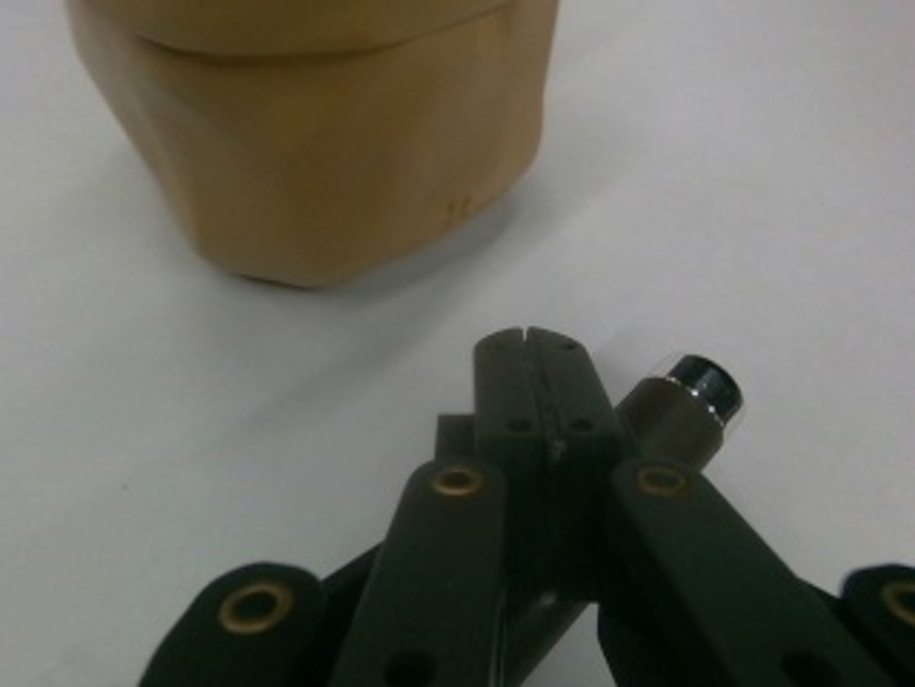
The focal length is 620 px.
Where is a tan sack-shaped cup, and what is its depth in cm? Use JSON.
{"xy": [330, 121], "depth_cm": 8.3}
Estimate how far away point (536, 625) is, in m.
0.079
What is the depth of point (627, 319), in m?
0.138
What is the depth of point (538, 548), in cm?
7.5
